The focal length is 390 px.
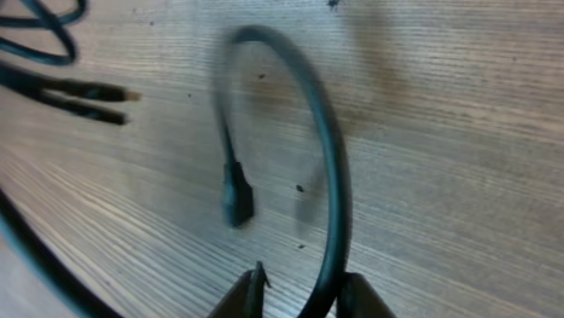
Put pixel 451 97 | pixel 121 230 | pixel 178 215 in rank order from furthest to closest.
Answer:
pixel 121 230
pixel 178 215
pixel 451 97

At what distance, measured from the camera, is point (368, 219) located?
23.9 centimetres

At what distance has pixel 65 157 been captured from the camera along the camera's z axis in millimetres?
466

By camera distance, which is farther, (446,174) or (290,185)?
(290,185)

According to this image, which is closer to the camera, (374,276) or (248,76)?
(374,276)

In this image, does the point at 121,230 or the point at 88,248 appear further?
the point at 88,248

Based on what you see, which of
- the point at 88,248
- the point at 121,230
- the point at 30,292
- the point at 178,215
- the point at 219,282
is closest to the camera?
the point at 219,282

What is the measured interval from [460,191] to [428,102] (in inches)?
2.04

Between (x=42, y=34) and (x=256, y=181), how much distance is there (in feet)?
1.23

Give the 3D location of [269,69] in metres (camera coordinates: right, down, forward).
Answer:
(-0.008, -0.064, 0.279)

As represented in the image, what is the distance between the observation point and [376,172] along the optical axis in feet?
0.77

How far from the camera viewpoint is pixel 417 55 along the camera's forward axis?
0.21 metres

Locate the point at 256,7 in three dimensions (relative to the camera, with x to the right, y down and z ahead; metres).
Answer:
(-0.018, -0.110, 0.283)

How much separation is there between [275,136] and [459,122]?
12.4 cm

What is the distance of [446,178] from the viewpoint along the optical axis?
0.687 feet

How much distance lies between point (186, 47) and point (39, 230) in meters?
0.35

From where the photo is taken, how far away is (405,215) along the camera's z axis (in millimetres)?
225

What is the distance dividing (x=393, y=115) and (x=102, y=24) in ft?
1.08

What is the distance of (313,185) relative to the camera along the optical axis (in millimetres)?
262

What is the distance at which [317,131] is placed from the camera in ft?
0.85

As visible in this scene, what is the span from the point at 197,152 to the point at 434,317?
8.39 inches

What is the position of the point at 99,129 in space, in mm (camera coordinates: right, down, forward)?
(-190, -31, 420)

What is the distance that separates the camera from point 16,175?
1.825 feet
